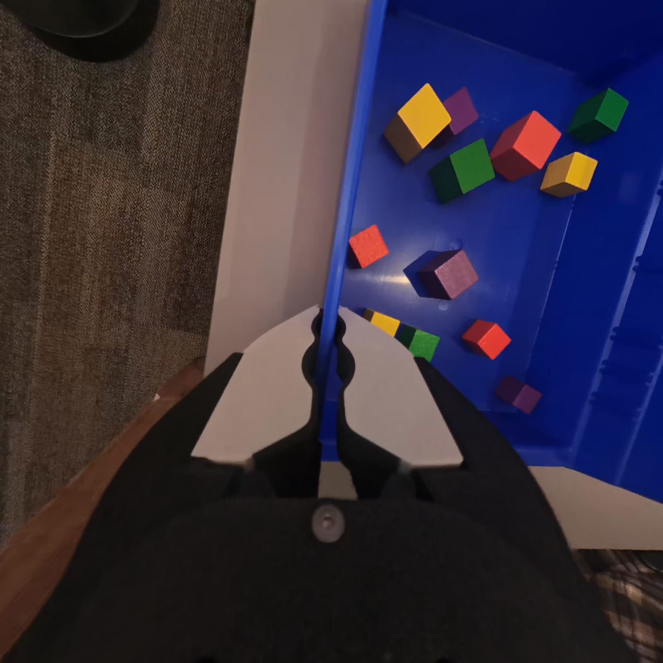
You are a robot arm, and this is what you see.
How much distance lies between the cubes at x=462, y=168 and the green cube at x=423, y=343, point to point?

around 11.3 centimeters

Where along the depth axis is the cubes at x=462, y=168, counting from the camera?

around 17.2 centimeters

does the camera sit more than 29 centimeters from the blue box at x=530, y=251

no

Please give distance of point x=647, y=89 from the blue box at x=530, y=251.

around 10.8 centimeters

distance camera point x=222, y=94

around 80.0 centimeters

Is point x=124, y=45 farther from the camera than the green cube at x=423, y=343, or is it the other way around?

point x=124, y=45

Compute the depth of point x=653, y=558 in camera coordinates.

around 35.0 centimeters

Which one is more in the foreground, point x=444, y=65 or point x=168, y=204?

point x=444, y=65

